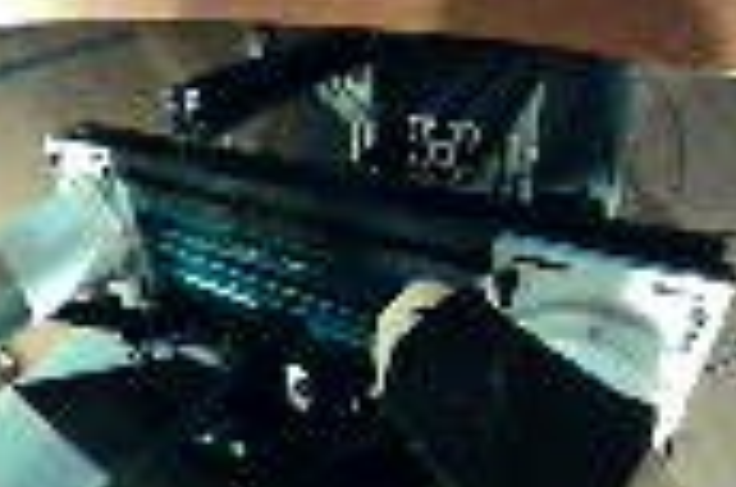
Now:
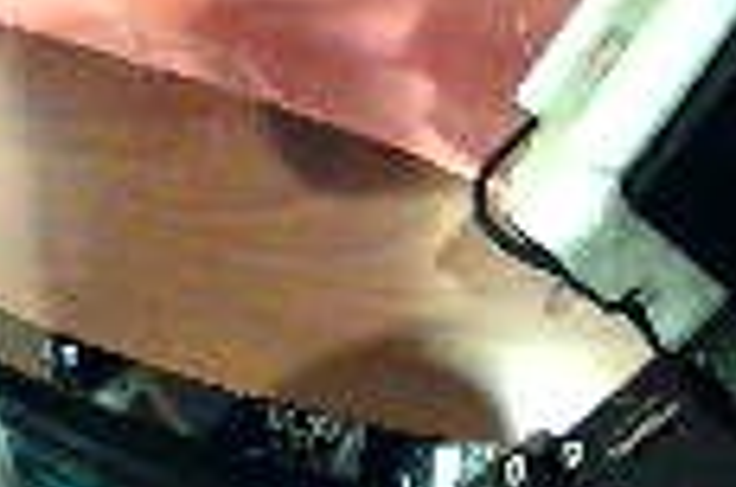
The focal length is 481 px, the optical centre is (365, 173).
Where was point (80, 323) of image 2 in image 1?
[218, 0]
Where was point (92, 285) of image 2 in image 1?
out of view
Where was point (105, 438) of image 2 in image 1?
[235, 171]
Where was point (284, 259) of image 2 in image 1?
out of view
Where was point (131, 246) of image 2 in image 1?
out of view
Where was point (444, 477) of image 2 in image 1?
hidden
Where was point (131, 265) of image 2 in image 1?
out of view
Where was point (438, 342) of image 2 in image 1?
out of view
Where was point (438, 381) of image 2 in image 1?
out of view
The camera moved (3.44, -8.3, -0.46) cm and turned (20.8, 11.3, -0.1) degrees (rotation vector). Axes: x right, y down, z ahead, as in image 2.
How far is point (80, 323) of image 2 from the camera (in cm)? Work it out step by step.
Same point in image 1: (218, 0)
Lens distortion: too large to triangulate
Estimated depth ≈ 22.7 cm
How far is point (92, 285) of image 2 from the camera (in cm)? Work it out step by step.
Same point in image 1: out of view, so can't triangulate
Estimated depth ≈ 22.1 cm
